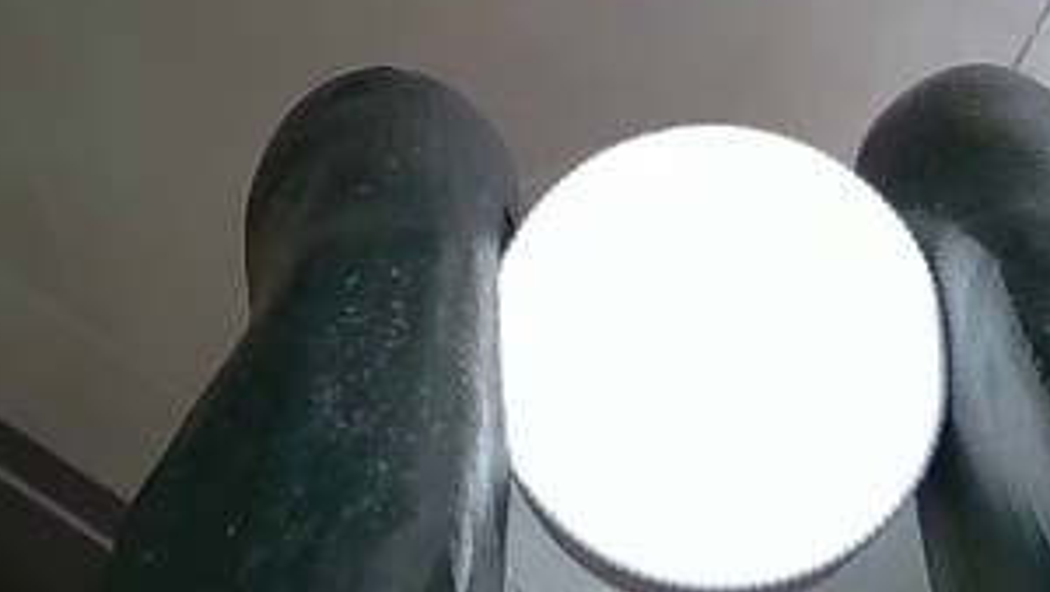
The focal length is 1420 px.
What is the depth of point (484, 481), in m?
0.065
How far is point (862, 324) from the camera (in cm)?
8.0
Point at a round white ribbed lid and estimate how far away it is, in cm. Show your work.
Location: (722, 345)
Endpoints: (722, 127), (722, 590)
Size in the image = 590 − 127 = 463 px
Real size ≈ 2.7 cm
Distance = focal length × real size / size in the image = 1420 × 2.7 / 463 = 8.3 cm
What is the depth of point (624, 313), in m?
0.080
